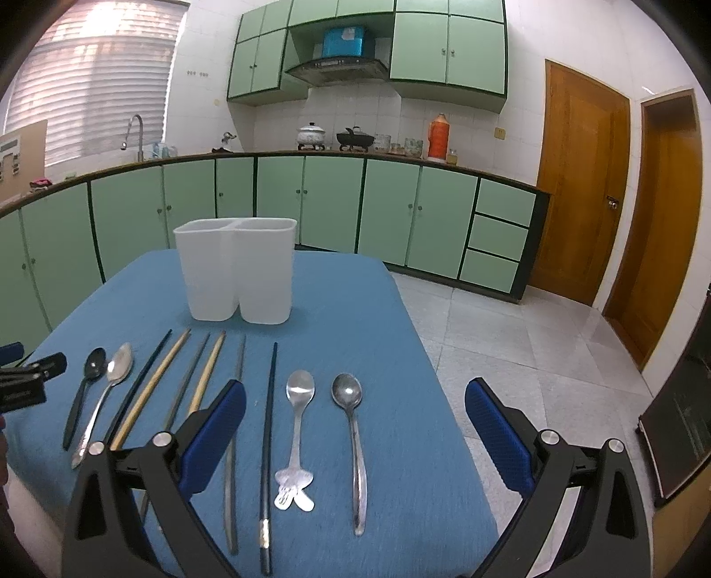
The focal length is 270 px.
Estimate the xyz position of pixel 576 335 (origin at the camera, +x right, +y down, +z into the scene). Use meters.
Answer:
(1.456, 0.211, 1.352)

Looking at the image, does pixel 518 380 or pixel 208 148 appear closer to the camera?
pixel 518 380

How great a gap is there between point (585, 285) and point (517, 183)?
130.4 cm

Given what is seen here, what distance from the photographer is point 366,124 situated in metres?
1.942

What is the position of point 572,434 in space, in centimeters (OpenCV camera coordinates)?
(84.0, 50.8, 71.1)

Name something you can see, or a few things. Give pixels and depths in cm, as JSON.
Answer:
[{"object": "blue table", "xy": [356, 302], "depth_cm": 40.2}]

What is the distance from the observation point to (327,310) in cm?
37.6

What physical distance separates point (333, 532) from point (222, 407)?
0.124m

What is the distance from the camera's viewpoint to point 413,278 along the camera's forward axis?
1822mm

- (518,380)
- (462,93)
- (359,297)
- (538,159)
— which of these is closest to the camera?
(359,297)

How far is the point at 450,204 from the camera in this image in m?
1.519

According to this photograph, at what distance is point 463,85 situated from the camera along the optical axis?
47.51 inches

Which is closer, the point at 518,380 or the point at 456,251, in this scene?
the point at 518,380

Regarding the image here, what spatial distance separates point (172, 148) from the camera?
151.5cm

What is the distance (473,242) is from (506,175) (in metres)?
0.772

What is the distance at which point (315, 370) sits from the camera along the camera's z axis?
0.269 metres

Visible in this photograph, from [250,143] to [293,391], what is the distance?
9.534 ft

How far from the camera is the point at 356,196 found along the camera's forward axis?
1726mm
